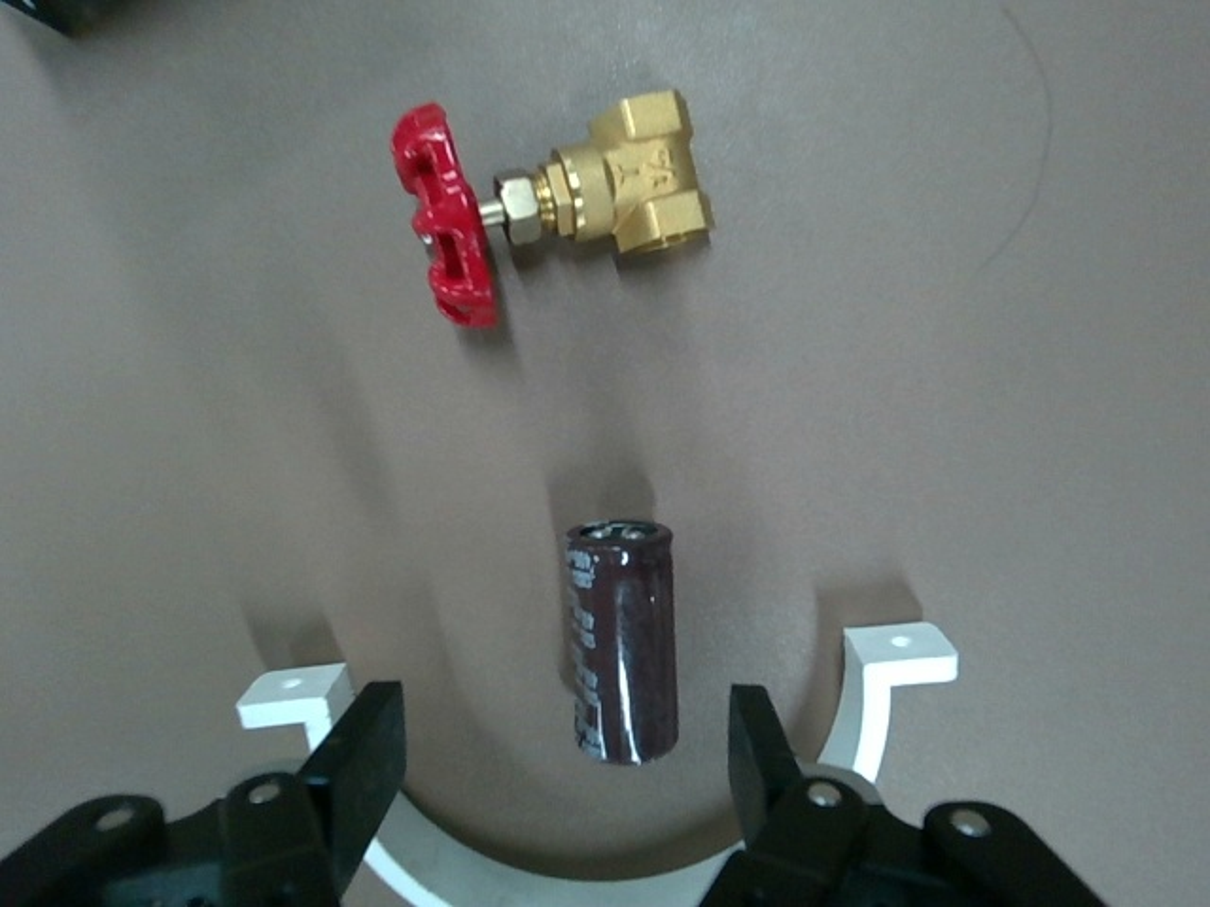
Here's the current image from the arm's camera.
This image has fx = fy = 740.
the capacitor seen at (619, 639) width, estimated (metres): 0.026
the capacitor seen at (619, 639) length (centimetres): 6.4
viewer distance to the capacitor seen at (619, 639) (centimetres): 18.7
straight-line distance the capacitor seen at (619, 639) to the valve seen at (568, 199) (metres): 0.110
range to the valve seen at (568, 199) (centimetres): 17.5
